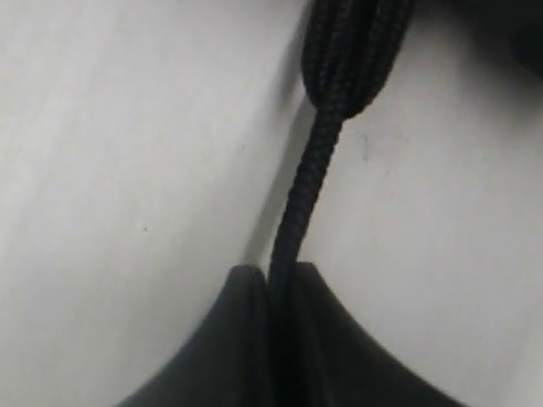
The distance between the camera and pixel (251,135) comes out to 155mm.
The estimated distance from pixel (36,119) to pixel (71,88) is 12mm.
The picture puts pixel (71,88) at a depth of 149mm.
